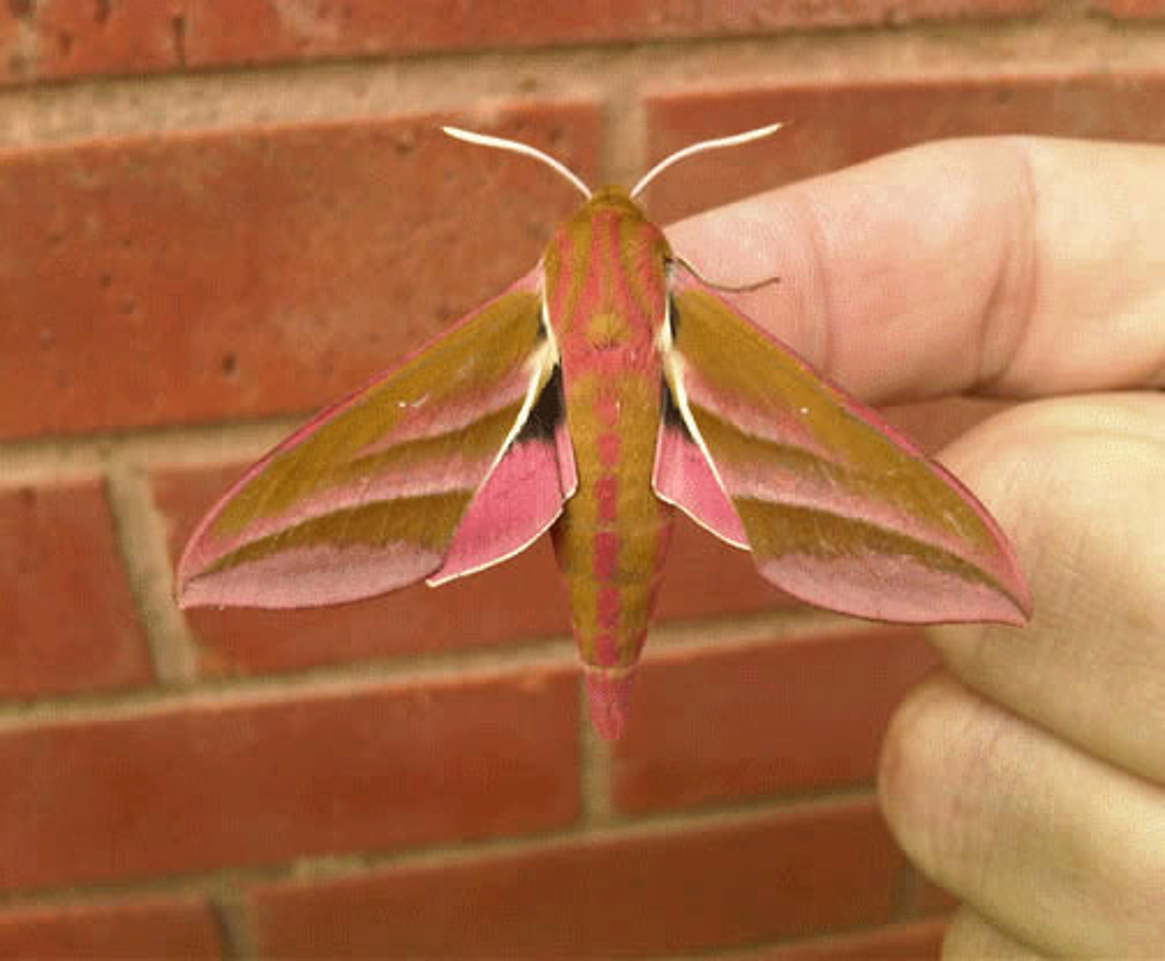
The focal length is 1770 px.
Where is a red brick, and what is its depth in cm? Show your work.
Pixel: (763, 717)
Edges: (613, 761), (935, 661)
Size in pixels = √((935 − 613)² + (761 − 661)²) = 337 px
Actual size ≈ 11.3 cm
Depth = focal length × actual size ÷ size in pixels = 1770 × 11.3 ÷ 337 = 59.4 cm
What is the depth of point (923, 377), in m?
0.485
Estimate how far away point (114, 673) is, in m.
0.536
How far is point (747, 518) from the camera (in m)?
0.383
